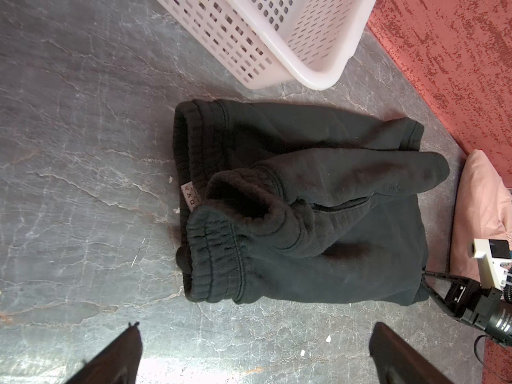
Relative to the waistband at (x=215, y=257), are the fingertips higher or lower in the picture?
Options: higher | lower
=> lower
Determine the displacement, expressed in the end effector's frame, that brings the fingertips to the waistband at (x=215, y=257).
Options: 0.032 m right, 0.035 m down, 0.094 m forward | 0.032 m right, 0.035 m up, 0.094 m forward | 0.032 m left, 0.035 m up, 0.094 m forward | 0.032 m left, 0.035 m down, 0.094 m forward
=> 0.032 m left, 0.035 m down, 0.094 m forward
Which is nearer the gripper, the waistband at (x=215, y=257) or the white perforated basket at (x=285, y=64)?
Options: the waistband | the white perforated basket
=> the waistband
